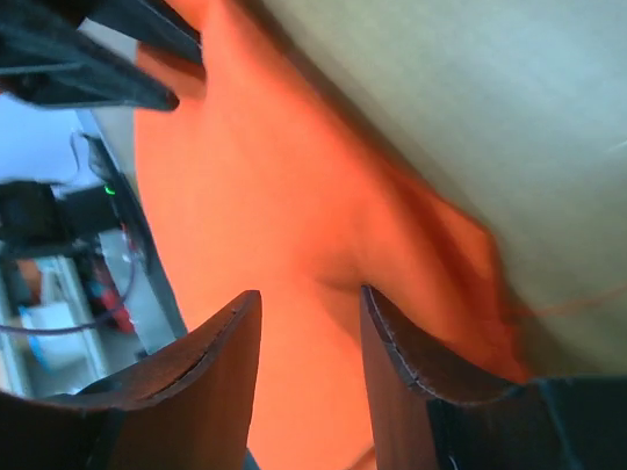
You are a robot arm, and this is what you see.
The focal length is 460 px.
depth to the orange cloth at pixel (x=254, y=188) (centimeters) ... 18
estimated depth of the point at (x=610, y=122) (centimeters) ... 8
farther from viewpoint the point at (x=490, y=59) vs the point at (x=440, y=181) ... point at (x=440, y=181)
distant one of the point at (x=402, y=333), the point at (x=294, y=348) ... point at (x=294, y=348)
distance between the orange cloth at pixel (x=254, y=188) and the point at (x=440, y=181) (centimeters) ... 9
